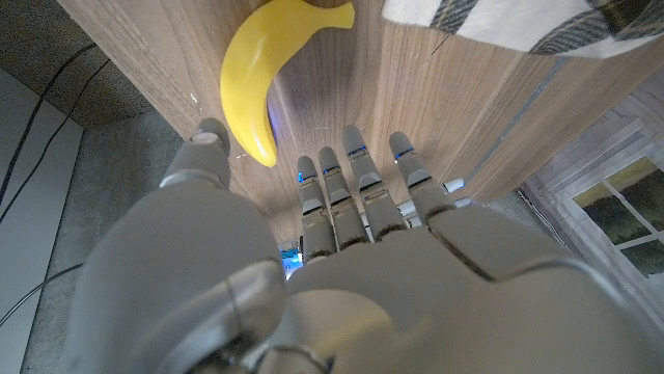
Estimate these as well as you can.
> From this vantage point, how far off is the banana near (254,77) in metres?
0.176
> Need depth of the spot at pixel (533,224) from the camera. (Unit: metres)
0.731
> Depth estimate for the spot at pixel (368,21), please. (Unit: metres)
0.194
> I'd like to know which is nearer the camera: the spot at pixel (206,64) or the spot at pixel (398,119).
spot at pixel (206,64)
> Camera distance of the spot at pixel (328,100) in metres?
0.250
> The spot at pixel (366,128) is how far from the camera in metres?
0.305
